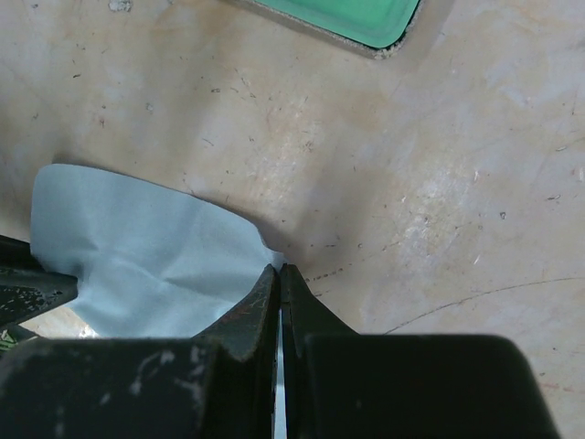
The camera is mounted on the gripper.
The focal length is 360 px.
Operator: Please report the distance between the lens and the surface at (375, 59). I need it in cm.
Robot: 13 centimeters
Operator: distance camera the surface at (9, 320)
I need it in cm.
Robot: 14 centimeters
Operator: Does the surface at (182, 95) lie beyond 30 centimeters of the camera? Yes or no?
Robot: no
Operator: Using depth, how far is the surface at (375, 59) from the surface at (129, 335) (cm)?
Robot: 16 centimeters
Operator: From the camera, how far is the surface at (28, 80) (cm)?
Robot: 15 centimeters
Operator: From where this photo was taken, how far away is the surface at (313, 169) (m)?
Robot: 0.14 meters
